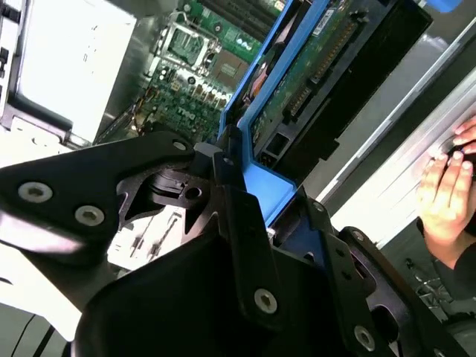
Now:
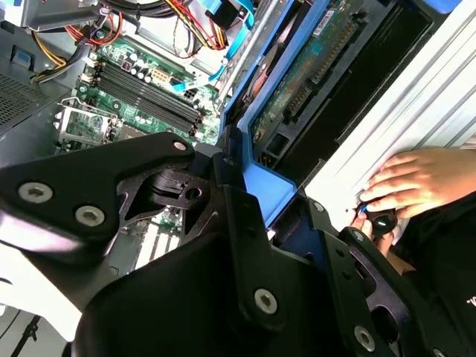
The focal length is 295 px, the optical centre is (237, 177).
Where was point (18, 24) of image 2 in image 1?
out of view
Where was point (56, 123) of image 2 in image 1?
[160, 41]
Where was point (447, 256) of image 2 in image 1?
out of view
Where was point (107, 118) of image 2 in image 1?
[207, 40]
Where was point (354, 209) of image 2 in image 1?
[444, 155]
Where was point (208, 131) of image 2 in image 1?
hidden
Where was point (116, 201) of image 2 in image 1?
on the gripper
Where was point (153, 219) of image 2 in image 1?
hidden
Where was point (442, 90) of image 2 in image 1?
out of view
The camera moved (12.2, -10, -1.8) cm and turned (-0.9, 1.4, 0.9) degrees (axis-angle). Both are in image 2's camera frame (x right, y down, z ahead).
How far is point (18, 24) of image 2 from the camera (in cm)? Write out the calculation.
Same point in image 1: out of view, so can't triangulate
Depth by eye ≈ 20.2 cm
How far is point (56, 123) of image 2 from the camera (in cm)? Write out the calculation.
Same point in image 1: (160, 41)
Lens distortion: small
With the camera's turn undone = (160, 41) rotated by (0.9, -1.4, -0.9) degrees = (149, 36)
Disparity in x = 149 − 56 = 93 px
Pixels from centre = 149 − 237 = -88 px
Depth = (focal length × move right − pixels from centre × move ahead) / disparity = (295 × 12.2 − (-88) × (-1.8)) / 93 = (3599 − 158.4) / 93 = 3440.6 / 93 = 37.0 cm
